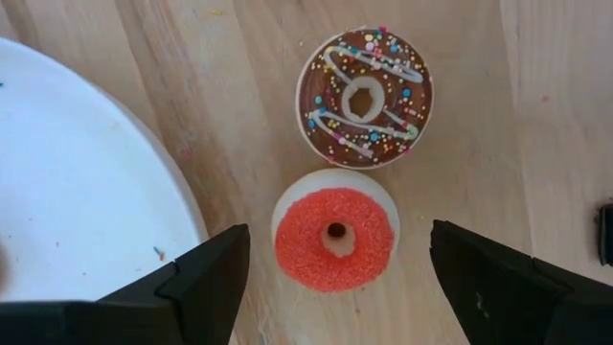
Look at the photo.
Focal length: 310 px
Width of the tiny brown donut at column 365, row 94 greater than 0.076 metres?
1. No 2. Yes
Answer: 1. No
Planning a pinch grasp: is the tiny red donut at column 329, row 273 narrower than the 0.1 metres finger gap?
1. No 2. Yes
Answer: 2. Yes
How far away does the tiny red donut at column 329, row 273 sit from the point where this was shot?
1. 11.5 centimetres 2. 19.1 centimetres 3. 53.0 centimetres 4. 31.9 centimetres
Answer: 1. 11.5 centimetres
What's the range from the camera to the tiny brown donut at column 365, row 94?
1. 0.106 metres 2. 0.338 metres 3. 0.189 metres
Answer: 1. 0.106 metres
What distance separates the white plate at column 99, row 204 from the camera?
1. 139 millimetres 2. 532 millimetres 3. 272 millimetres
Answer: 1. 139 millimetres
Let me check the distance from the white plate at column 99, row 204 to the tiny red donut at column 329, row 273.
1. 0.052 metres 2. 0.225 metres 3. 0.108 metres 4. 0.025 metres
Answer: 3. 0.108 metres
